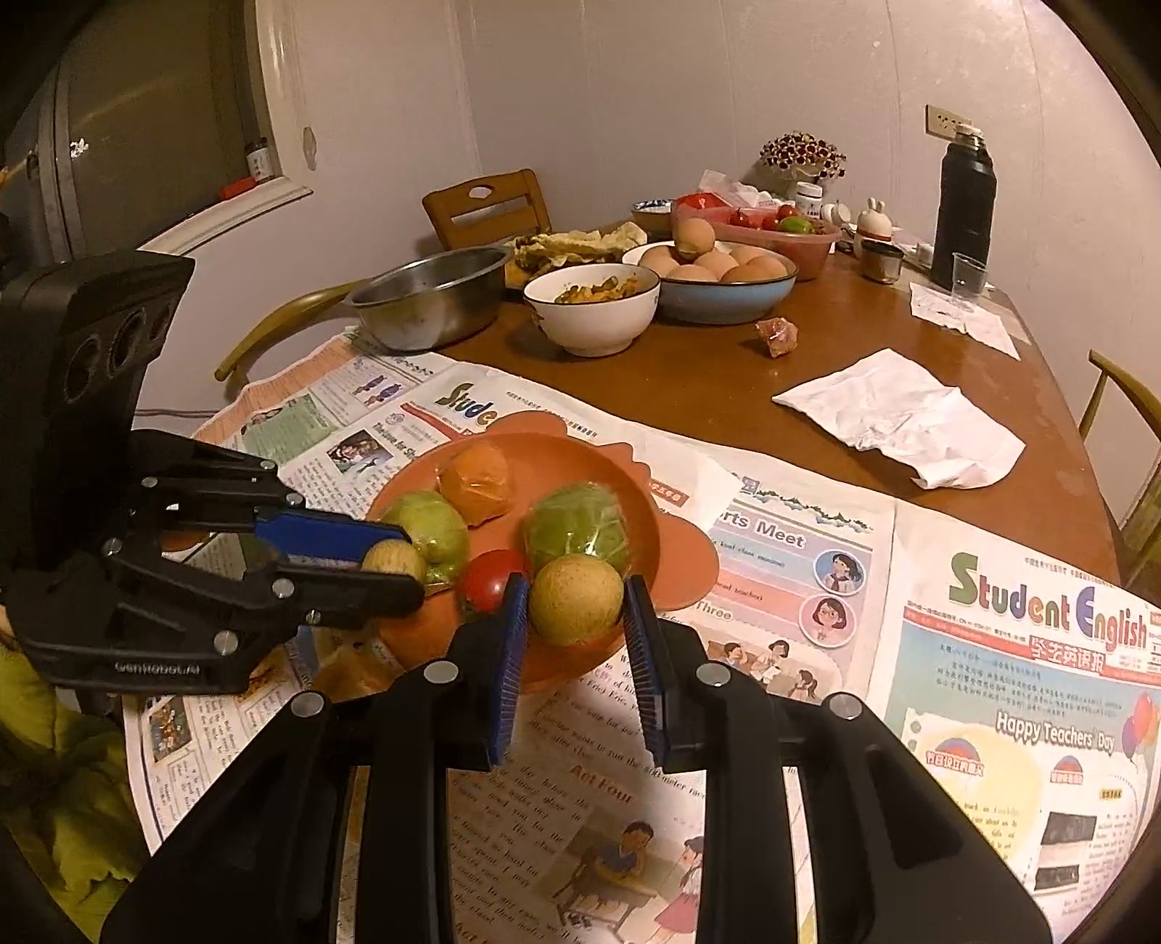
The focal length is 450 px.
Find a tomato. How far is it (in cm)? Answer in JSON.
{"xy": [485, 575], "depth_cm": 17.4}
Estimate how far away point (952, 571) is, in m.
0.163
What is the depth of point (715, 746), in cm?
6.4
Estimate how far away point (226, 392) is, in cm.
83.1
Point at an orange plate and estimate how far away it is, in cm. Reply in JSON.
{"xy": [675, 558], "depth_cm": 17.2}
